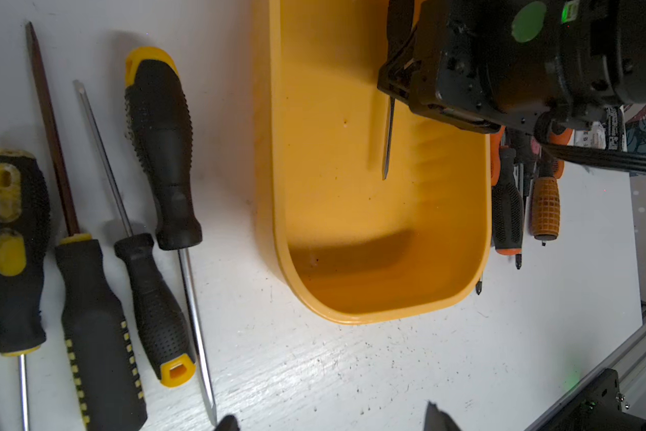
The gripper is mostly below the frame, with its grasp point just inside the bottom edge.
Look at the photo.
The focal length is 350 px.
[request] Give the along-axis distance from the fingertip plane to the black handle @ (162, 325).
[reply] 0.074 m
[request] From the tips of the fingers, how far forward along the approach axis is the black-and-yellow handle @ (8, 194)?
[reply] 0.071 m
[request] Are the gripper and the screwdriver @ (94, 322) aligned to within 0.05 m? (yes/no)
[reply] no
[request] am I lined up on the black handle @ (162, 325) to within 0.04 m
(yes/no)
[reply] no
[request] Need depth of the screwdriver @ (94, 322) from the camera.
[reply] 0.156 m
[request] Determine, in the wrist camera frame, whether the TCP must shift up or down to point straight at the black-and-yellow handle @ (8, 194).
[reply] up
